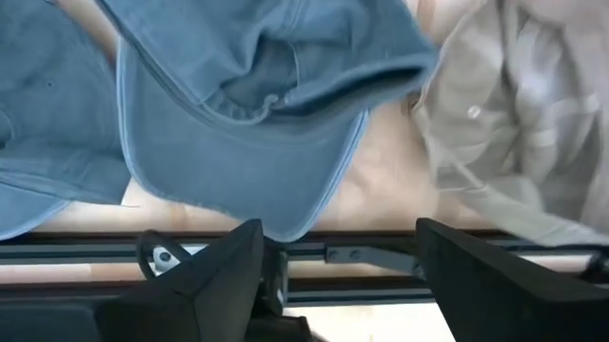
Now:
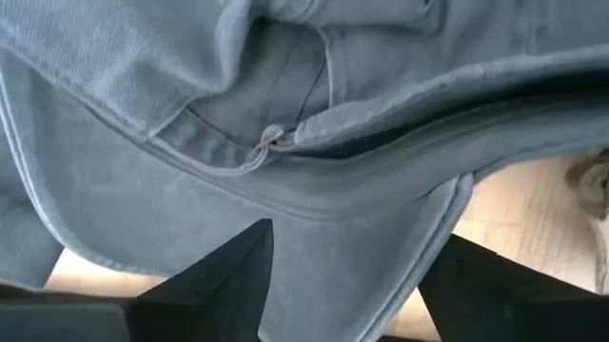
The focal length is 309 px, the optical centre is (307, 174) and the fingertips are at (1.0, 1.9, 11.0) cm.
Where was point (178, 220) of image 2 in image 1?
[205, 157]
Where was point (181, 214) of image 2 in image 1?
[208, 153]
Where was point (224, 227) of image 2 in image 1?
[234, 161]
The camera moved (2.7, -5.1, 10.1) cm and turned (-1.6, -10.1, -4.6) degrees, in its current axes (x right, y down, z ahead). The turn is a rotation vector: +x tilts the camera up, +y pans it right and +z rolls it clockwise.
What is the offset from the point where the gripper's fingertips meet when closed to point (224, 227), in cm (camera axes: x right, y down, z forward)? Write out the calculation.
Same point in image 1: (234, 161)
Lens distortion: small
With the camera's turn undone = (234, 161) rotated by (1.6, 10.1, 4.6) degrees = (291, 149)
Disparity in y = 149 − 227 = -78 px
Pixels from centre = 149 − 174 = -25 px
Depth = (focal length × move down − pixels from centre × move ahead) ÷ disparity = (309 × (-5.1) − (-25) × 10.1) ÷ (-78) = (-1575.9 − (-252.5)) ÷ (-78) = -1323.4 ÷ (-78) = 17.0 cm
Right of the camera = (x − centre x) × depth ÷ focal length = (224 − 307) × 17.0 ÷ 309 = -4.6 cm
Down from the camera = (y − centre y) × depth ÷ focal length = (227 − 174) × 17.0 ÷ 309 = 2.9 cm
Offset = (right, down, depth) − fingertips = (-4.6, 2.9, 17.0) − (1.0, 1.9, 11.0) = (-5.6, 1.0, 6.0) cm
Between the fingers? no
